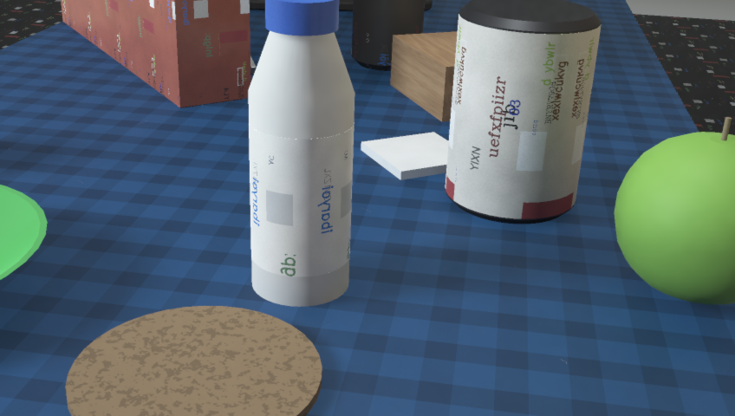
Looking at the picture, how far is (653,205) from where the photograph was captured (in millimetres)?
382

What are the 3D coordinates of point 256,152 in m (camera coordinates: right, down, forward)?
(-0.047, -0.023, 0.374)

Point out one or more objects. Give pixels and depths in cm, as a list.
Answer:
- bottle (301, 157): 36.5 cm

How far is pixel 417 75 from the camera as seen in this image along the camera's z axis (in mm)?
664

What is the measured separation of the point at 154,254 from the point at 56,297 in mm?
56

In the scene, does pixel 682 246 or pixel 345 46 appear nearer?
pixel 682 246

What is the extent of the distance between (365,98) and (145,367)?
14.86 inches

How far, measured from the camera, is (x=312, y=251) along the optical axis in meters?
0.384

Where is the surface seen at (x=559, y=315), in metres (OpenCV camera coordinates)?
(0.085, 0.048, 0.395)

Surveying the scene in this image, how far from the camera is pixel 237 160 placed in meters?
0.551

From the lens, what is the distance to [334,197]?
379mm

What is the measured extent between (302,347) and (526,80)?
18.2 cm

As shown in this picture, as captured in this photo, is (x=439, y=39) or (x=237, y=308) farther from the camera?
(x=439, y=39)

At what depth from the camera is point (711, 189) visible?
37.0 centimetres

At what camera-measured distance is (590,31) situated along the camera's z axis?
446mm

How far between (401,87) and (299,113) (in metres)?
0.346

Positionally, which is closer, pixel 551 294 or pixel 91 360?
pixel 91 360

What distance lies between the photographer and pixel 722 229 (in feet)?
1.203
